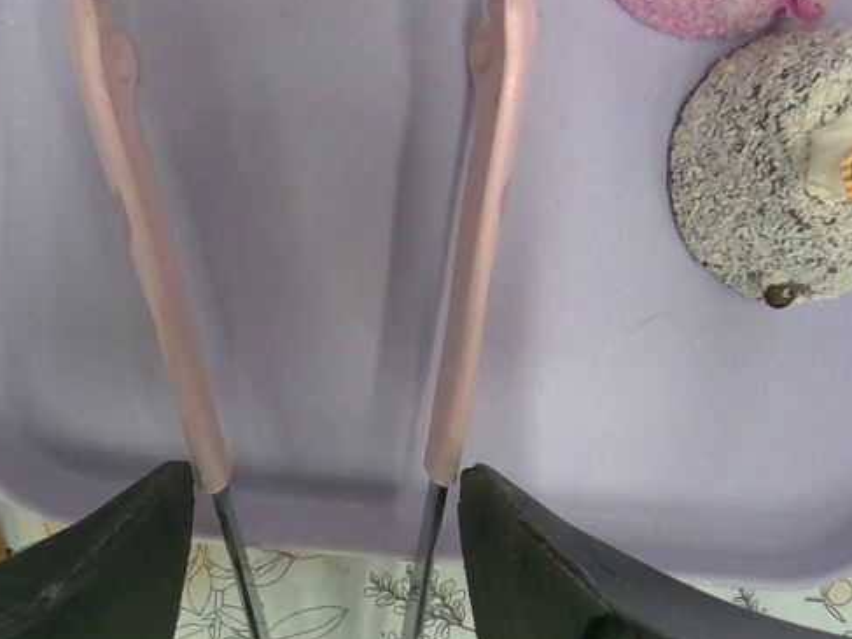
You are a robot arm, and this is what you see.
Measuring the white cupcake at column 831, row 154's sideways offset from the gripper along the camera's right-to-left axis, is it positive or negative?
negative
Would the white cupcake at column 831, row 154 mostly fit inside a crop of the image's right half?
yes
